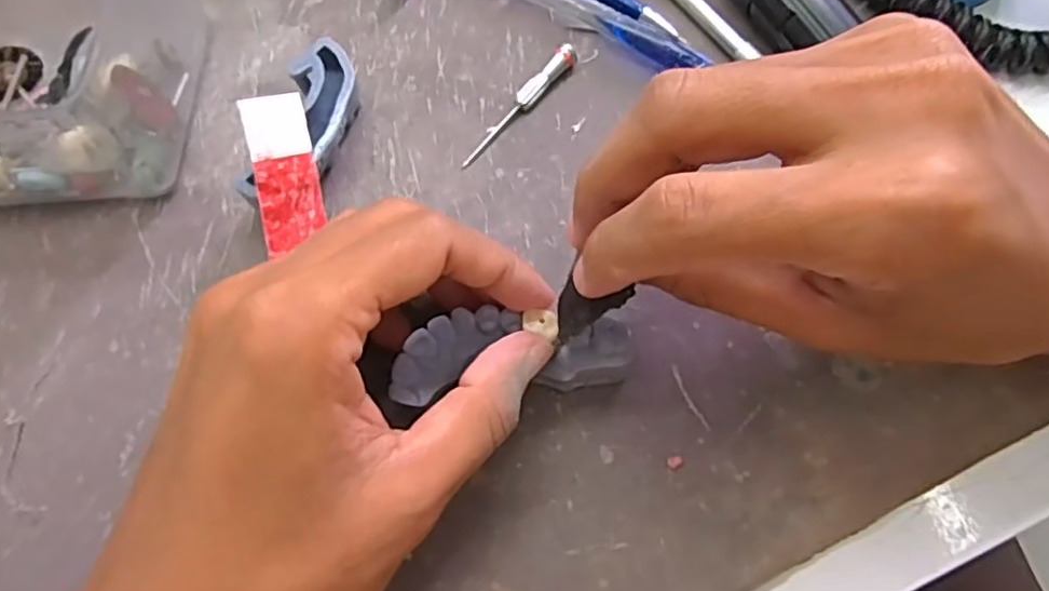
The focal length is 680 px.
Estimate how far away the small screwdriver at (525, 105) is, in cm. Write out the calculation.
Edge pixels: (575, 48), (462, 169)
True span across the view ≈ 6.1 cm
Apparent span = √((575 - 462)² + (169 - 48)²) = 166 px
Distance from the camera = focal length · true span / apparent span = 680 · 6.1 / 166 = 25.0 cm
